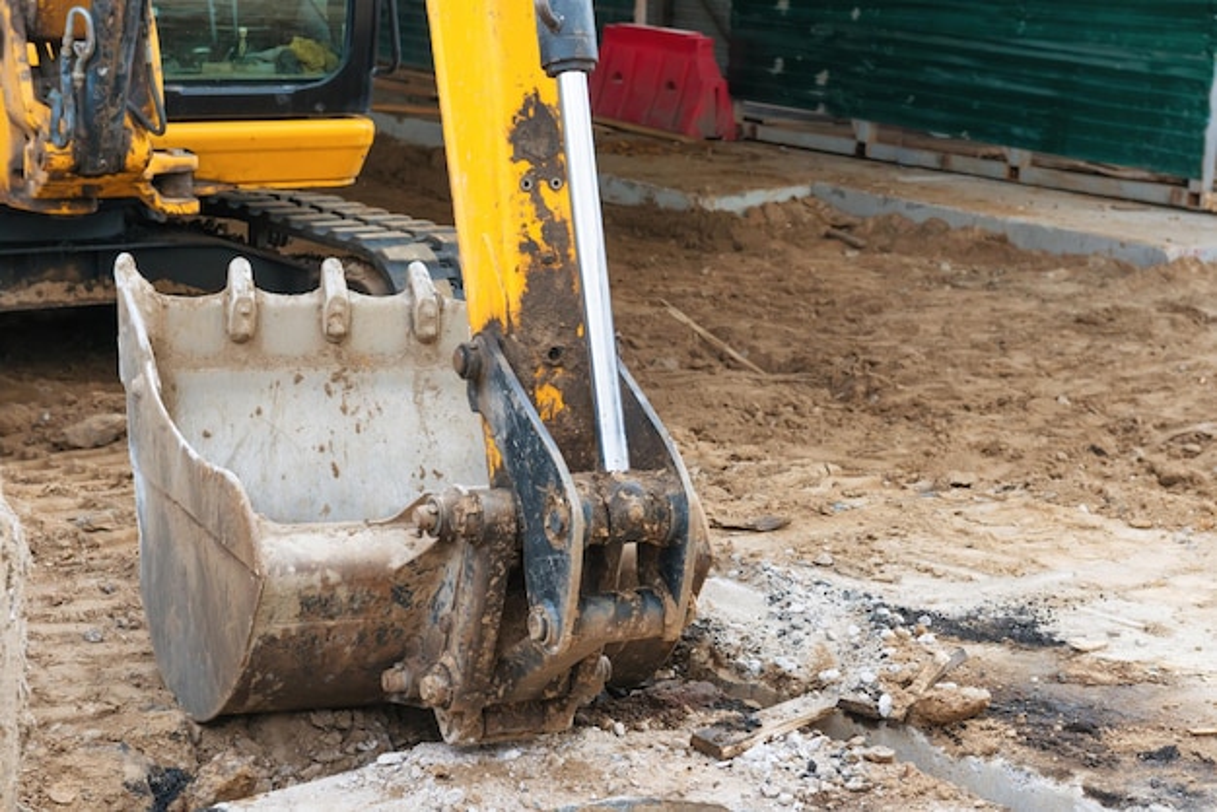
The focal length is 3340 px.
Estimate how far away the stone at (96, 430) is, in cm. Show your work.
Opposite edges: (60, 437), (126, 426)
Physical span: about 23.4 cm
Apparent span = sqrt((126 - 60)^2 + (437 - 426)^2) = 67 px
Depth = focal length * physical span / apparent span = 3340 * 23.4 / 67 = 1166.5 cm
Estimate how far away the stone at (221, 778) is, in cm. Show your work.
Opposite edges: (192, 786), (257, 766)
Physical span: about 14.4 cm
Apparent span = sqrt((257 - 192)^2 + (786 - 766)^2) = 68 px
Depth = focal length * physical span / apparent span = 3340 * 14.4 / 68 = 707.3 cm
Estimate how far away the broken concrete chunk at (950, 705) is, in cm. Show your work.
Opposite edges: (909, 711), (991, 696)
Physical span: about 18.6 cm
Apparent span = sqrt((991 - 909)^2 + (711 - 696)^2) = 83 px
Depth = focal length * physical span / apparent span = 3340 * 18.6 / 83 = 748.5 cm
